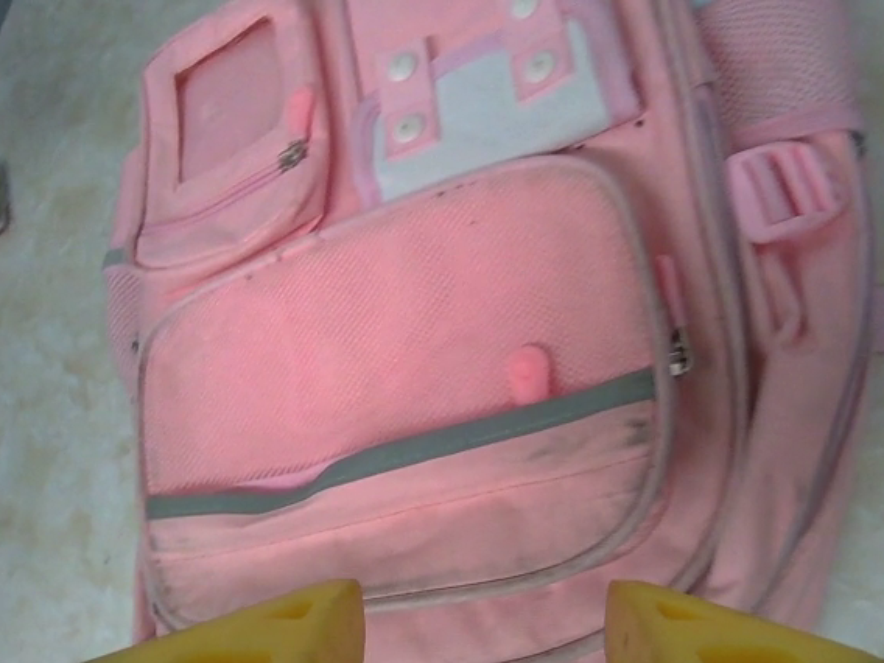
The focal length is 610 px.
**Question:** tcp to the bag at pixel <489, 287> along the approach axis, how far
A: 9.2 inches
B: 5.8 inches
**Answer:** B

**Question:** What about the grey reflective strip at pixel <634, 388>, within 3 inches of the jaw tips?
A: No
B: Yes
**Answer:** A

**Question:** For alignment with the bag, how much vertical motion in the tool frame does the gripper need, in inches?
**Answer:** up: 0.2 inches

